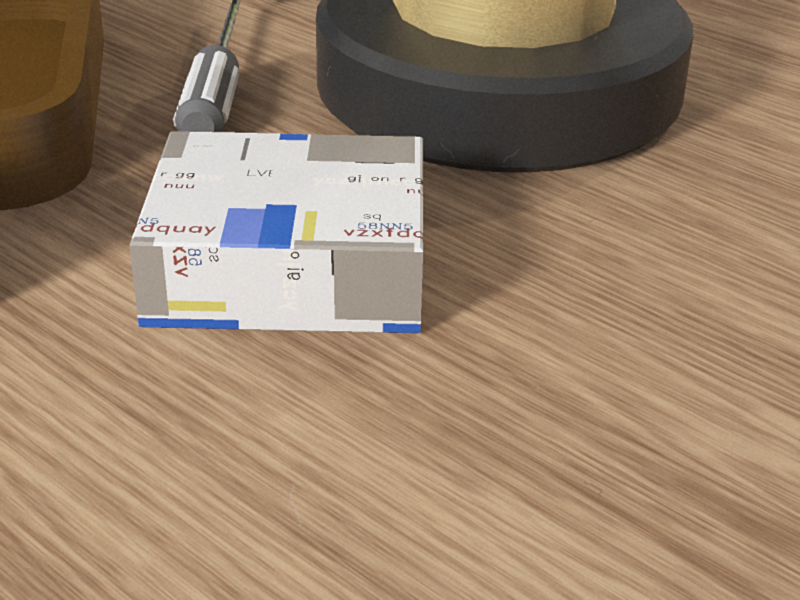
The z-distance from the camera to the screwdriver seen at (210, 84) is 45.4 centimeters.
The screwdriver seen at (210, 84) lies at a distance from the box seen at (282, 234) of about 12.4 centimeters.
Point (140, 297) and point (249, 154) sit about 6.1 centimeters from each other.
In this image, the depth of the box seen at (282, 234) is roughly 35.1 centimeters.
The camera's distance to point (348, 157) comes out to 38.9 centimeters.
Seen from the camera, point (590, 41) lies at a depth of 45.0 centimeters.
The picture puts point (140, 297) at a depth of 35.5 centimeters.
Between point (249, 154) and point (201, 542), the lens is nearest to point (201, 542).
